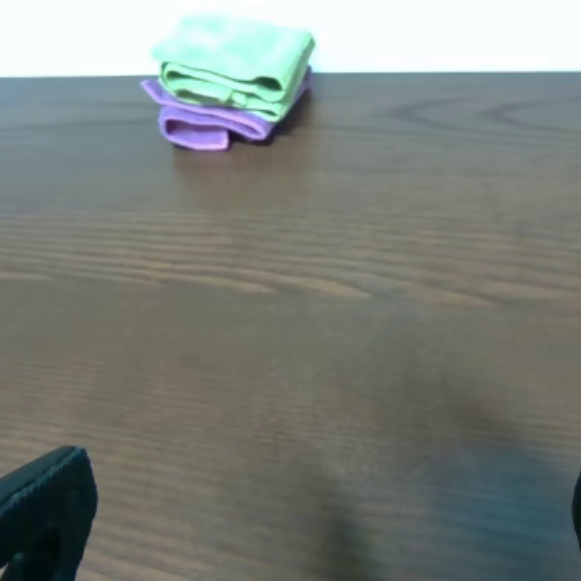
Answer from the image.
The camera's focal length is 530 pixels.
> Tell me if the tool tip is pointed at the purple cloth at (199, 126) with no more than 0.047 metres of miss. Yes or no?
no
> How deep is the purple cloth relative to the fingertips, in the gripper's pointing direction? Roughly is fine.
0.41 metres
